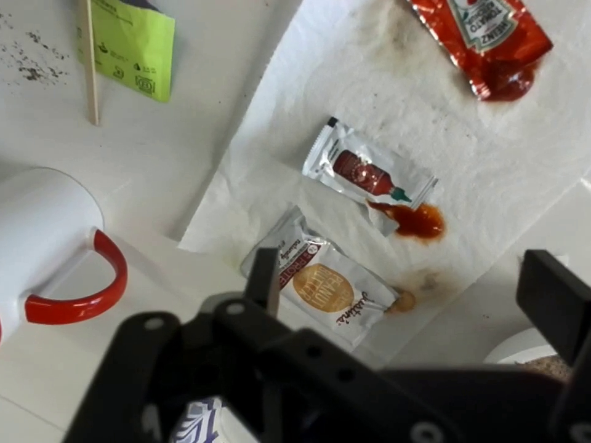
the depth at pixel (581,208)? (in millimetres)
Maybe 253 mm.
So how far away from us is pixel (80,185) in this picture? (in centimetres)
Roughly 32.8 cm from the viewpoint.
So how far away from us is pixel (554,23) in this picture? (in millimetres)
About 214 mm from the camera.
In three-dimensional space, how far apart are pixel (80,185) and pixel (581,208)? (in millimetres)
Around 326 mm, point to point.
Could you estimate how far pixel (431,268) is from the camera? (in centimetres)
It's roughly 29.1 cm from the lens.
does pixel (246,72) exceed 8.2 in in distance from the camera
yes
